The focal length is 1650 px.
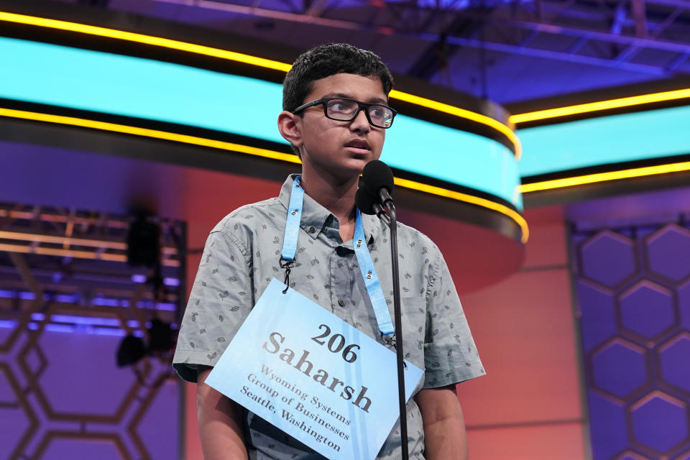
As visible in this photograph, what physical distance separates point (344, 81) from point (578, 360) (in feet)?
27.0

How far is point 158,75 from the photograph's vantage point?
21.4ft

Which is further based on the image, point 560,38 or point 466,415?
point 560,38

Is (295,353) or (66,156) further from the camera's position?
(66,156)

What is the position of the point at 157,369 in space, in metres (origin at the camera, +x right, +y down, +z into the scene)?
(-1.80, 1.34, 15.86)

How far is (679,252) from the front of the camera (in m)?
11.4

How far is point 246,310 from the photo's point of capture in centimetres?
288

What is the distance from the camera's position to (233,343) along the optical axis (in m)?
2.72

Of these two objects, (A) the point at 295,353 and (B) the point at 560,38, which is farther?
(B) the point at 560,38

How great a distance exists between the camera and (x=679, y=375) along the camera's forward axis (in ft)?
36.5

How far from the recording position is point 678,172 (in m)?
9.50

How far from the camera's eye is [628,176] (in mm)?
9695

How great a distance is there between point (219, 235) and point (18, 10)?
11.4 ft

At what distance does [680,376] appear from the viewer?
11117 millimetres

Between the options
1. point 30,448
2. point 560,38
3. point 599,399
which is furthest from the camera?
point 560,38

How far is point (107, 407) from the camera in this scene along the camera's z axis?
15.0 meters

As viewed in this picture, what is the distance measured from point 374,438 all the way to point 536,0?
1307 centimetres

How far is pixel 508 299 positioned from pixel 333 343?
28.5 ft

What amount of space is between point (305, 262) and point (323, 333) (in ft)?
0.65

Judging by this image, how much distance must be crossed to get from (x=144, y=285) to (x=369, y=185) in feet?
38.9

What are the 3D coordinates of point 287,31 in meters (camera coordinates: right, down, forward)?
(-0.67, -2.29, 18.98)

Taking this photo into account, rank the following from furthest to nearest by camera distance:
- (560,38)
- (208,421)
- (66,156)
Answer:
(560,38), (66,156), (208,421)

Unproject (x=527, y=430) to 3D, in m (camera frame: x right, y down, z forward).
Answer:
(1.20, 1.32, 10.91)
